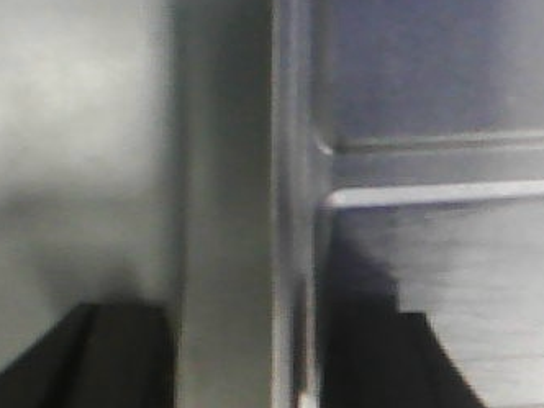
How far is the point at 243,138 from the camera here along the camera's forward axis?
12.4cm

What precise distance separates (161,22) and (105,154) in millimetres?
22

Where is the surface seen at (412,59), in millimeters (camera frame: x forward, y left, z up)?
(123, -21, 22)

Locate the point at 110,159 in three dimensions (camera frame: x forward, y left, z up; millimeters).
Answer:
(122, 25, 7)

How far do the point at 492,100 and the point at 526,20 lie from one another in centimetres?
1.3

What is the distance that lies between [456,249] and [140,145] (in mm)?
54

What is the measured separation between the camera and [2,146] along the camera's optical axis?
0.120 meters

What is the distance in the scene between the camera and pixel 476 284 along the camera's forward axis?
0.137 metres

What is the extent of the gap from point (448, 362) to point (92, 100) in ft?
0.205

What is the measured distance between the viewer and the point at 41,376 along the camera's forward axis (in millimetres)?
94

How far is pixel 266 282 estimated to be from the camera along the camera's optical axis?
0.429ft

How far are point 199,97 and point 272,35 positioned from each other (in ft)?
0.048

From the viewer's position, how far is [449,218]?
0.435 ft

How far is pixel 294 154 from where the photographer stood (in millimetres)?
118

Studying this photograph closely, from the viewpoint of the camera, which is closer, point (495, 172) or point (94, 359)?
point (94, 359)

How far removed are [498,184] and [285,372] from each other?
0.045 m

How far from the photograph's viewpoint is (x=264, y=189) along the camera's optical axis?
12.6 centimetres

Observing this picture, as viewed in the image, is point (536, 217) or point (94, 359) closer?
point (94, 359)

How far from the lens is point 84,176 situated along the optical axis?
0.123m

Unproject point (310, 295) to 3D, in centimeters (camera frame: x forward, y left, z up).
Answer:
(12.8, -0.6, -1.4)
